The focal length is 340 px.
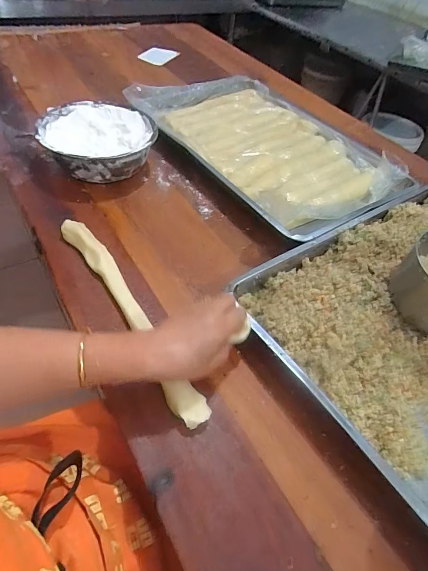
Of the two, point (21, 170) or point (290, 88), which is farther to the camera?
point (290, 88)

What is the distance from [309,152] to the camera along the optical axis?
0.783 m

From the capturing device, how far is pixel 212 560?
1.041 feet

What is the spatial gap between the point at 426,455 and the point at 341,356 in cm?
13.8

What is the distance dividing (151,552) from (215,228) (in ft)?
1.603

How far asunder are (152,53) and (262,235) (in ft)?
3.097

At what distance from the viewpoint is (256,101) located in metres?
0.908

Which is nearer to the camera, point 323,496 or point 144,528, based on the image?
point 323,496

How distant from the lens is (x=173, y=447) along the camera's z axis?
383 mm

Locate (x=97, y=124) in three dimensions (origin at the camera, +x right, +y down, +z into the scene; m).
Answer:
(-0.249, -0.344, 0.731)

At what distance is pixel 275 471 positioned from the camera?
374 millimetres

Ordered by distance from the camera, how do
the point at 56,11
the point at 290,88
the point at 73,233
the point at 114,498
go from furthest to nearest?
the point at 56,11
the point at 290,88
the point at 73,233
the point at 114,498

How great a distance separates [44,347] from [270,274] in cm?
32.9

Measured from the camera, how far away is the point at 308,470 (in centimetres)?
37.5

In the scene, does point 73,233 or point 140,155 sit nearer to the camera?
point 73,233

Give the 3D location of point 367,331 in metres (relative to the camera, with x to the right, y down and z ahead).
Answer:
(0.207, 0.062, 0.464)

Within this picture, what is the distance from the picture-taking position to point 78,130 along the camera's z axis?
28.67 inches

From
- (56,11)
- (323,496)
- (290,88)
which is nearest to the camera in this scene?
(323,496)

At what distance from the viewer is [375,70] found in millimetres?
1730

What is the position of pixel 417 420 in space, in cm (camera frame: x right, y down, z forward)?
(24.9, 16.6, 42.0)

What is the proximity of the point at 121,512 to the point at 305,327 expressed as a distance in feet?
1.029

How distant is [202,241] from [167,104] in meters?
0.479

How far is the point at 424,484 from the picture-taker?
376 mm
